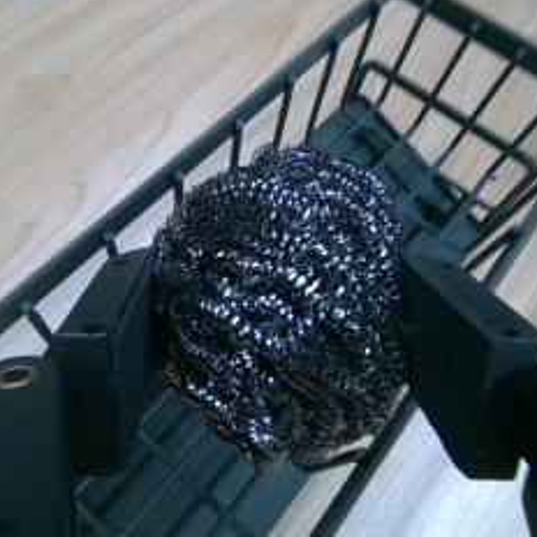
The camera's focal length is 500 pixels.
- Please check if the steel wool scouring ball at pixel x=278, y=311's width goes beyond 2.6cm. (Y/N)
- Y
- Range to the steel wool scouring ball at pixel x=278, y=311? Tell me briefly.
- Roughly 8.4cm from the viewpoint.
